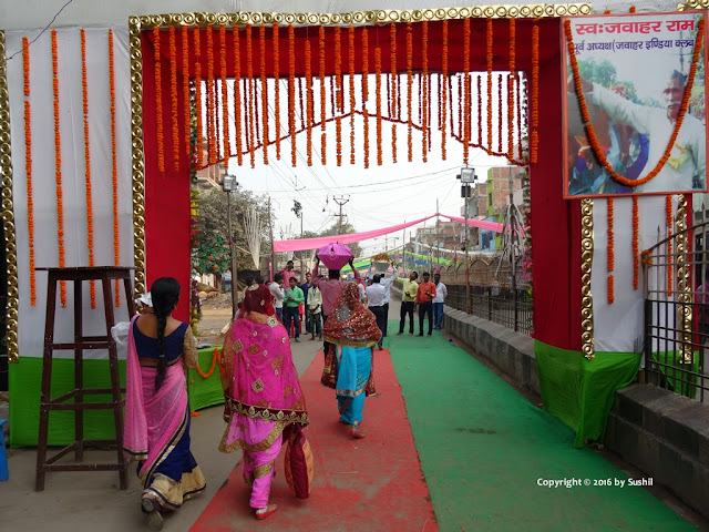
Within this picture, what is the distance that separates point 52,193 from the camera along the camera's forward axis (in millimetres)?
4676

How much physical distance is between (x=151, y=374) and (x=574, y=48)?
383 cm

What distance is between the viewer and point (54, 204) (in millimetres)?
4676

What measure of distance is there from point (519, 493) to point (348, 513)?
115 centimetres

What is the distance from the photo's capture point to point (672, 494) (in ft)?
11.4

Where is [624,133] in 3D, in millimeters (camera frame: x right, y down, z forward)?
(2070, -1016, 4297)

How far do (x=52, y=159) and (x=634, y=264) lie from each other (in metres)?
4.86

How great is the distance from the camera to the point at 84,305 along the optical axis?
15.3ft

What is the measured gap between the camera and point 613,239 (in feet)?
14.8

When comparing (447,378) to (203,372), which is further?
(447,378)

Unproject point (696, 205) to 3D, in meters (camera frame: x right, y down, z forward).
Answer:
(6.89, -1.22, 11.29)

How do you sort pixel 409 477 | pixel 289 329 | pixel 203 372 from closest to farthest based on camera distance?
pixel 409 477, pixel 203 372, pixel 289 329

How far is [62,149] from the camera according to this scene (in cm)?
466

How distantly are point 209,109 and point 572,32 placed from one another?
3.00 m

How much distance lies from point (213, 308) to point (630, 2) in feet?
69.0

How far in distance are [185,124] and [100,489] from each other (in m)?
3.44

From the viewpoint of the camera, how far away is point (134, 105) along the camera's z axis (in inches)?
183

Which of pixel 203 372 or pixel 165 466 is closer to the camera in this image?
pixel 165 466

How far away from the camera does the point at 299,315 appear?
39.4 ft

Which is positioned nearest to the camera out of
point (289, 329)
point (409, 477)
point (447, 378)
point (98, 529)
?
point (98, 529)

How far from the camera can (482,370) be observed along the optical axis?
8312 millimetres

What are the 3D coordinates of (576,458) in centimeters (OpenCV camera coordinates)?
(171, 148, 432)

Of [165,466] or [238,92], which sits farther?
[238,92]
